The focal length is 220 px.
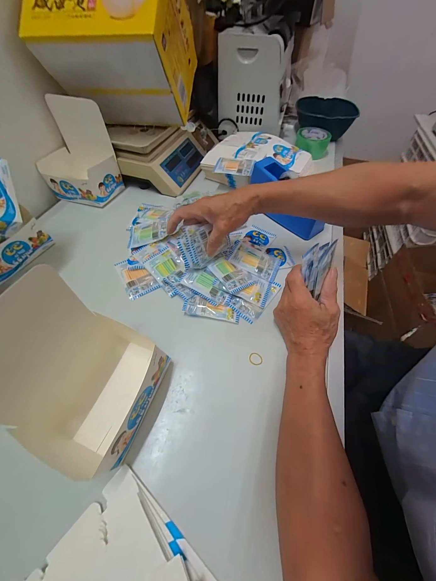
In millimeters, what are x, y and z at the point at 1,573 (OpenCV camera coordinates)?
(-230, 301, 230)

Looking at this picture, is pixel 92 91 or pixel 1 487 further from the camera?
pixel 92 91

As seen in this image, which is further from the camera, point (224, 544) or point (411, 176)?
point (411, 176)

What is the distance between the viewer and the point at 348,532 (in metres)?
0.190

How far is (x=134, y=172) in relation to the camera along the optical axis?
0.571 metres

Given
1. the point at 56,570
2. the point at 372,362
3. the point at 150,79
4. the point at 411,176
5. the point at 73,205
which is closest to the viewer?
the point at 56,570

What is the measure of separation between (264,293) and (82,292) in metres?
0.383

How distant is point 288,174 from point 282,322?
0.347 metres

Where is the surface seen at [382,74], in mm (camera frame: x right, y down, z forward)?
(771, -1015, 1017)

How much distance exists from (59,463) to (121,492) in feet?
0.288

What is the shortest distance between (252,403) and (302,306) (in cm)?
15.9

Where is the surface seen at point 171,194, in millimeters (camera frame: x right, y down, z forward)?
(-125, -259, 586)

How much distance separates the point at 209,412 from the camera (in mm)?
307

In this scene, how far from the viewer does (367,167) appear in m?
0.297

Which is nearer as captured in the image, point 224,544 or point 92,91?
point 224,544

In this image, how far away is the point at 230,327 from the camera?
0.373 metres

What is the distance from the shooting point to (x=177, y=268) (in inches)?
16.70

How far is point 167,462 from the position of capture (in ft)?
0.893

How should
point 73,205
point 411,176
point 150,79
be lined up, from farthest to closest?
point 73,205
point 150,79
point 411,176

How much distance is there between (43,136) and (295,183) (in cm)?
61.3

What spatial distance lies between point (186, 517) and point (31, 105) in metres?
0.793

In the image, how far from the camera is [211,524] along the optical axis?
24.5 cm

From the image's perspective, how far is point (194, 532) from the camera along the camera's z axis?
0.239 m
